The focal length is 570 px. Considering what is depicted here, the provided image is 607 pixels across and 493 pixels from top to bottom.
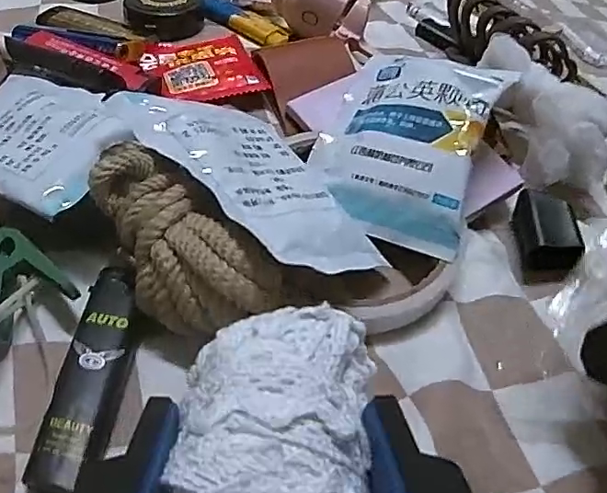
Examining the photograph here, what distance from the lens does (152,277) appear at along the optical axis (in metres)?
0.16

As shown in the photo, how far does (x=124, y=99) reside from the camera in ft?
0.60

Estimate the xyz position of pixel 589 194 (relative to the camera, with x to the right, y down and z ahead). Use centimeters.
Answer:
(15.0, -2.8, 26.9)

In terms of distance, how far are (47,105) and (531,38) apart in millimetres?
233

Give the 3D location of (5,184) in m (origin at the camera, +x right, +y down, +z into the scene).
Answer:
(-0.104, -0.023, 0.177)

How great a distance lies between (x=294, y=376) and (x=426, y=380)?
0.08m

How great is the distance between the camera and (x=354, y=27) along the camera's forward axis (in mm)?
294

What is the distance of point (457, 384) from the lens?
6.70 inches

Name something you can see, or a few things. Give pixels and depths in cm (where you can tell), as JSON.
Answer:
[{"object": "checkered bed cover", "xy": [502, 420], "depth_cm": 17.2}, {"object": "white lace roll", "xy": [272, 466]}, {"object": "rope coil", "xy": [180, 246]}, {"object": "black lighter", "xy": [88, 384], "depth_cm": 14.7}]

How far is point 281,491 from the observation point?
0.292ft

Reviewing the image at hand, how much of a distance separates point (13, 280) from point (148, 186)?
0.188ft

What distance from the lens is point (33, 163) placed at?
0.18 meters

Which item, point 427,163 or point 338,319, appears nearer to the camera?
point 338,319

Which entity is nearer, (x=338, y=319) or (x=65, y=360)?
(x=338, y=319)

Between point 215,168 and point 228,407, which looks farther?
point 215,168

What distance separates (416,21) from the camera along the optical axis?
0.38 m

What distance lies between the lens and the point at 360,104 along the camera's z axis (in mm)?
231

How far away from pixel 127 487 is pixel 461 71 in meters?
0.20
